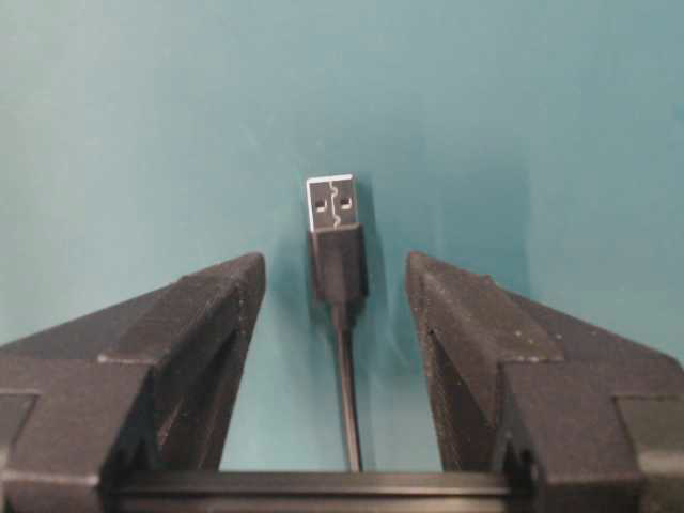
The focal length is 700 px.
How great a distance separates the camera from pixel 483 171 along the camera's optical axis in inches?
5.33

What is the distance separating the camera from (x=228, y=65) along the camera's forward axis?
133mm

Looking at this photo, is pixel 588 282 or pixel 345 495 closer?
pixel 345 495

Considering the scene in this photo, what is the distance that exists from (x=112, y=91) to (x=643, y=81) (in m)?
0.102

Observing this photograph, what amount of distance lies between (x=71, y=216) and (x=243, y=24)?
0.166ft

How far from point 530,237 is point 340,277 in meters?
0.039

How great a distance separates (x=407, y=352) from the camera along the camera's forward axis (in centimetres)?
14.0

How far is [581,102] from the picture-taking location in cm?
13.3

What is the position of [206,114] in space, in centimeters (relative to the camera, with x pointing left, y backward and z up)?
(2.5, -13.4, 2.9)

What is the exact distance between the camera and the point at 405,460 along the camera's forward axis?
0.144 metres

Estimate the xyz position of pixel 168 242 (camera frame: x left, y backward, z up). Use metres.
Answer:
(0.034, -0.138, 0.005)

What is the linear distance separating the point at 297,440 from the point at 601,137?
0.280 feet

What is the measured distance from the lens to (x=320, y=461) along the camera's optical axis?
144 millimetres

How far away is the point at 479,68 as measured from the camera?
0.133 metres

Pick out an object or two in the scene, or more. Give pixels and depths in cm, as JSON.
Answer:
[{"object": "teal table", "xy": [534, 128], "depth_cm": 13.4}]

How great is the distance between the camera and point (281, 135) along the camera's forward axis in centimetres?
13.5

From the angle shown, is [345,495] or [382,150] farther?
[382,150]
